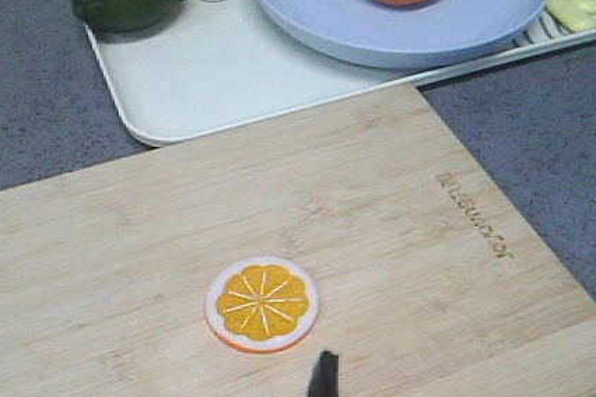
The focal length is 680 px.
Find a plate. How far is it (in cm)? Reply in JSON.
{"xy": [465, 25], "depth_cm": 51.0}
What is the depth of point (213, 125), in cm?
44.3
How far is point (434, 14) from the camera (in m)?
0.517
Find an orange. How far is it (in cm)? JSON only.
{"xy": [263, 298], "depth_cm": 34.3}
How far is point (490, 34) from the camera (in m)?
0.500
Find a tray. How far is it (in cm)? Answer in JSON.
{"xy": [218, 69], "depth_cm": 47.8}
